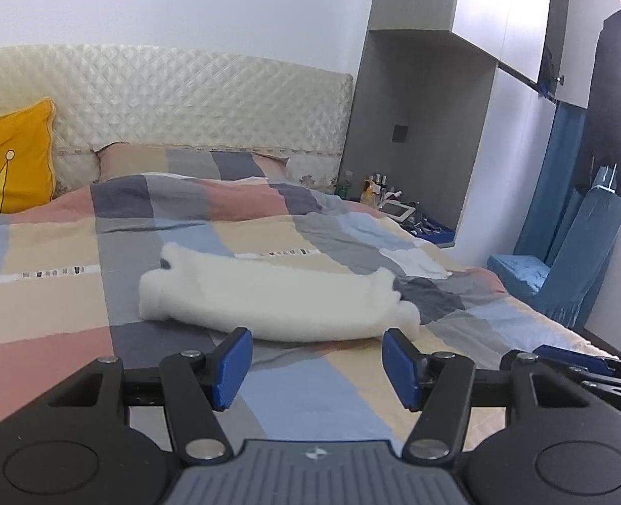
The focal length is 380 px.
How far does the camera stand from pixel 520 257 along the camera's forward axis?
5.587 feet

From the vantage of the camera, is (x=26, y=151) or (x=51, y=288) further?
(x=26, y=151)

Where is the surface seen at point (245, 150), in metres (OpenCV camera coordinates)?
(-0.255, -0.397, 1.441)

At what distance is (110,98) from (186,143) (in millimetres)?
339

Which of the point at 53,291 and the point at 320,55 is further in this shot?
the point at 320,55

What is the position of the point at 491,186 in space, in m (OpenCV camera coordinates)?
(0.869, -0.318, 1.683)

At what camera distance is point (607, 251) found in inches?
51.72

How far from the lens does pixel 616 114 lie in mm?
974

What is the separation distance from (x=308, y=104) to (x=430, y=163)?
26.13 inches

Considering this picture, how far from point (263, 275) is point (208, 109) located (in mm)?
836

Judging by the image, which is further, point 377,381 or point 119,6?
point 119,6

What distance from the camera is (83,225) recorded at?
0.882m

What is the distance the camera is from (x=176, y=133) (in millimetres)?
1289

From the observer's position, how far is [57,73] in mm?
987

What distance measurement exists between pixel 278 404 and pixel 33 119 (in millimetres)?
1130

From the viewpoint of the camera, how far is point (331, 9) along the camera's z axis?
1445 mm

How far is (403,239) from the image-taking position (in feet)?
3.993

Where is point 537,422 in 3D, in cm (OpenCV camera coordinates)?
(4.5, 3.4, 6.1)

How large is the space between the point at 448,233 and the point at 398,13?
980mm

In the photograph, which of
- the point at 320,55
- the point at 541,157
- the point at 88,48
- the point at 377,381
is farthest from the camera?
the point at 541,157

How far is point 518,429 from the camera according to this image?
0.199ft

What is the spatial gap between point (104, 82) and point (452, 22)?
125.9cm

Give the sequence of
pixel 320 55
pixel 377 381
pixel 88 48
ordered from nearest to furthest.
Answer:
pixel 377 381
pixel 88 48
pixel 320 55
